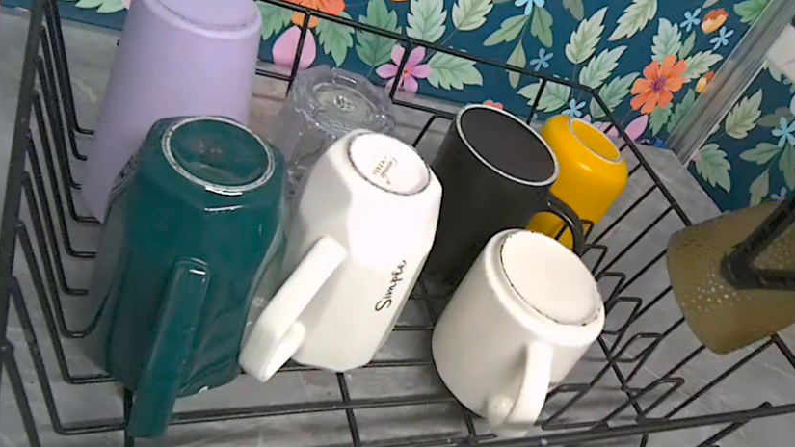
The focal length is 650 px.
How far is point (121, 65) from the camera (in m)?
0.33
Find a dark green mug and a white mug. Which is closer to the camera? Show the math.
Dark green mug: at (197, 197), depth ≈ 26.3 cm
White mug: at (524, 318), depth ≈ 35.4 cm
Compare the depths: 26.3 < 35.4
Closer to the camera: dark green mug
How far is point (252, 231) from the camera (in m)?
0.28
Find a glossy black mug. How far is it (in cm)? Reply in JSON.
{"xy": [498, 166], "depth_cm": 41.3}
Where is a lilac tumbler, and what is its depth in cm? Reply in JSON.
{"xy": [183, 69], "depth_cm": 32.1}
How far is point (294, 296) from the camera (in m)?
0.31
